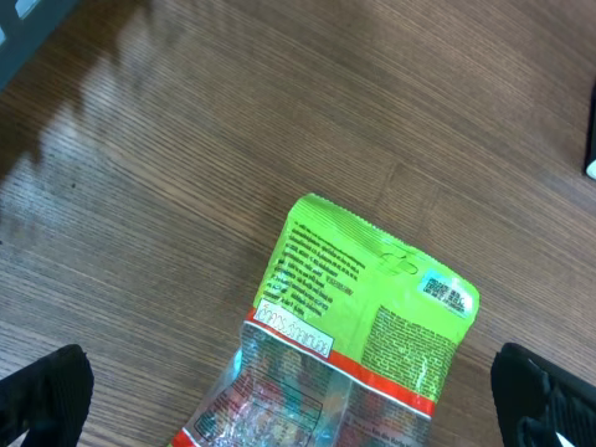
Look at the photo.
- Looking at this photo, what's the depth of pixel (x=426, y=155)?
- 287 millimeters
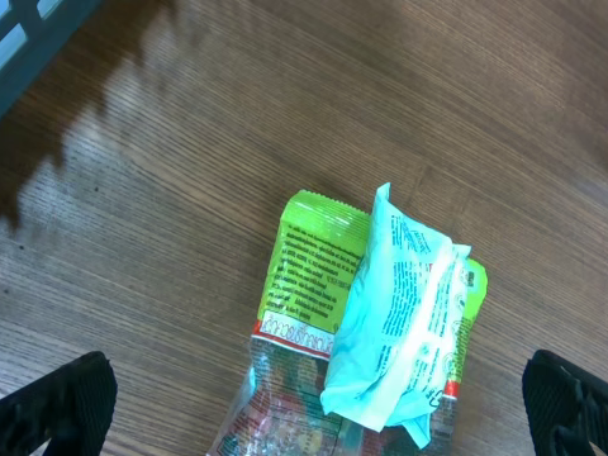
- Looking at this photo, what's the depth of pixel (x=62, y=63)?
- 230 millimeters
